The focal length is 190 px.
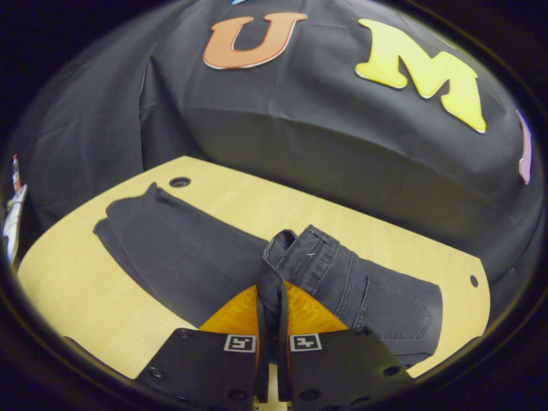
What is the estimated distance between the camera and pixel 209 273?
0.641 ft

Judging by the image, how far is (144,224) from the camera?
0.785 ft

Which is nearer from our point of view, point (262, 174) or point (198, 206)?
point (198, 206)

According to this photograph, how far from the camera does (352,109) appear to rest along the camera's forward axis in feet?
1.10

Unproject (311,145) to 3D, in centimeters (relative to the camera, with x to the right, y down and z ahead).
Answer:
(9.4, -16.9, 42.1)

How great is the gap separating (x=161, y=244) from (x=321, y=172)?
403mm

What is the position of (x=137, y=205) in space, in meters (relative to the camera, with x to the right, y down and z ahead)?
(-0.255, -0.002, 0.271)

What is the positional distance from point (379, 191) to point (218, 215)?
399mm

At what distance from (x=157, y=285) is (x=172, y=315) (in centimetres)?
4.5

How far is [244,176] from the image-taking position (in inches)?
20.51

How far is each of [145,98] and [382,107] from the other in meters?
0.84

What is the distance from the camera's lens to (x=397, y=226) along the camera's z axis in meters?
0.43

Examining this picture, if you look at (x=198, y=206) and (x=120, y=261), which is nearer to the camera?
(x=120, y=261)

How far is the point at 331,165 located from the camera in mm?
434

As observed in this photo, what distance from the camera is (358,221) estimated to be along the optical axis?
0.42m

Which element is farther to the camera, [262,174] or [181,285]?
[262,174]

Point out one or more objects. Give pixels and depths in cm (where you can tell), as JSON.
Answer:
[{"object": "cuffs", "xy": [144, 200], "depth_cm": 29.0}, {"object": "waistband", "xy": [278, 245]}, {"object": "wooden table", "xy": [75, 285]}]

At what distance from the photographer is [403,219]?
433mm
